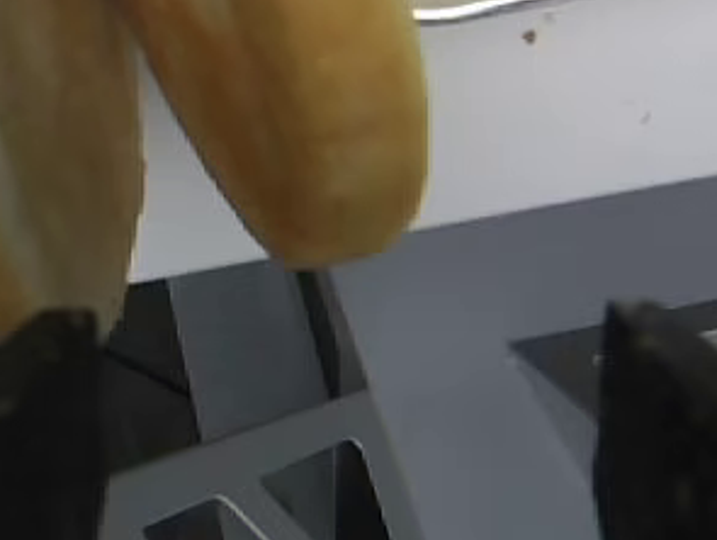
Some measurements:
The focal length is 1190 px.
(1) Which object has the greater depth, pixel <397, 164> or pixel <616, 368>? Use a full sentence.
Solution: Comparing pixel <397, 164> with pixel <616, 368>, the object at greater depth is pixel <397, 164>.
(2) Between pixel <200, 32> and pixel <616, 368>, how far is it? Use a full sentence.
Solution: The vector from pixel <616, 368> to pixel <200, 32> has a length of 89 millimeters.
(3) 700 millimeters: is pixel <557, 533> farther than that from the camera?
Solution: No
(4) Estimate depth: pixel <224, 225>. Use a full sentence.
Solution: Looking through the camera, pixel <224, 225> is about 266 millimeters away.
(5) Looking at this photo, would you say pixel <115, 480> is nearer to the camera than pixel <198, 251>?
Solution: No
